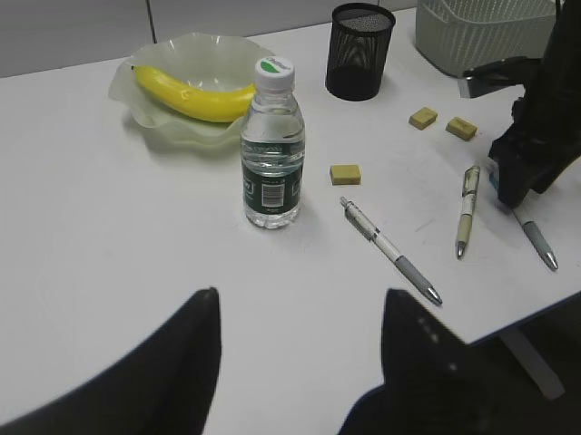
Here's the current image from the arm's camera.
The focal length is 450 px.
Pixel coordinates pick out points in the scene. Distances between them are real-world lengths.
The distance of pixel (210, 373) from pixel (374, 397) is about 274 mm.
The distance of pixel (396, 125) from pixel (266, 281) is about 293 mm.
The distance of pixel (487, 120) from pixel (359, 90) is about 175 mm.
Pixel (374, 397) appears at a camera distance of 344 mm.
